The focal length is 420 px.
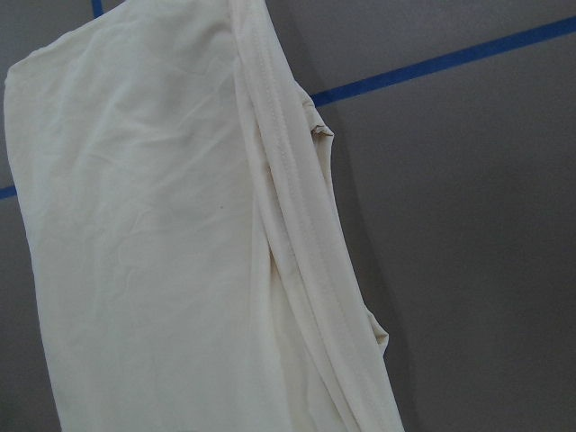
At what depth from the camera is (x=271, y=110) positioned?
30.0 centimetres

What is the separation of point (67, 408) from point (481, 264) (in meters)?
0.354

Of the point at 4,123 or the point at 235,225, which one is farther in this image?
the point at 4,123

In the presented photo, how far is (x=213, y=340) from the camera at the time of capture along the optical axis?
0.323 metres

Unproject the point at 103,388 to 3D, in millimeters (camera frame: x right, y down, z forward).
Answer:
(-157, 147, 352)

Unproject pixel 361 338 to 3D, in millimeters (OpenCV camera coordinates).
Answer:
(49, 84, 282)

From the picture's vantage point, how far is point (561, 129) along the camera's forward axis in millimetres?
268

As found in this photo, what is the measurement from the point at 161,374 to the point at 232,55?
0.262 metres

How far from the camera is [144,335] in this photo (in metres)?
0.341

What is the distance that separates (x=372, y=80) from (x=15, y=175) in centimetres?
32.5

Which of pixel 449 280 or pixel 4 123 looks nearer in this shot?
pixel 449 280

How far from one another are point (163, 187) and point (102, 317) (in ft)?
0.404

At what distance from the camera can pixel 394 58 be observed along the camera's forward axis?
0.977 ft

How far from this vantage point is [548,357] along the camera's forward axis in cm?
26.4

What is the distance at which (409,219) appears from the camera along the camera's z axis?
29.1 centimetres

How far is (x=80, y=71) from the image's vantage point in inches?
14.31

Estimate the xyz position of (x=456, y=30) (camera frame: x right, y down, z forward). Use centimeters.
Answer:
(11.6, -12.7, 28.7)

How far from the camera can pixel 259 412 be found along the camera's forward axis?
0.305m

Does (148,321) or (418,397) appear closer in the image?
(418,397)

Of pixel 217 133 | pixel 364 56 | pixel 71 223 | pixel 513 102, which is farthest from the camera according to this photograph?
pixel 71 223

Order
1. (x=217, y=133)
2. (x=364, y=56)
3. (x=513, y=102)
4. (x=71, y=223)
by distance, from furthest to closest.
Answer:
(x=71, y=223), (x=217, y=133), (x=364, y=56), (x=513, y=102)

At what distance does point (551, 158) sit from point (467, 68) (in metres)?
0.081

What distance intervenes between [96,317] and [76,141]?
15.4 cm
